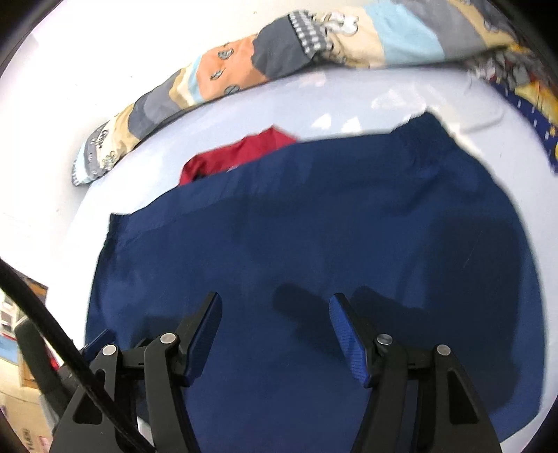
Operator: the surface at [213, 388] or the surface at [141, 314] nearer to camera
Robot: Should be the surface at [213, 388].
Operator: Need depth of the surface at [311, 246] from the camera. In centimeters, please.
Robot: 16.4cm from the camera.
Operator: depth check: the surface at [117, 297] vs the surface at [288, 282], which is farther
Robot: The surface at [117, 297] sits farther back.
Operator: What is the distance between the camera and the surface at [174, 235], in centimeters?
Robot: It's about 23.0cm away.
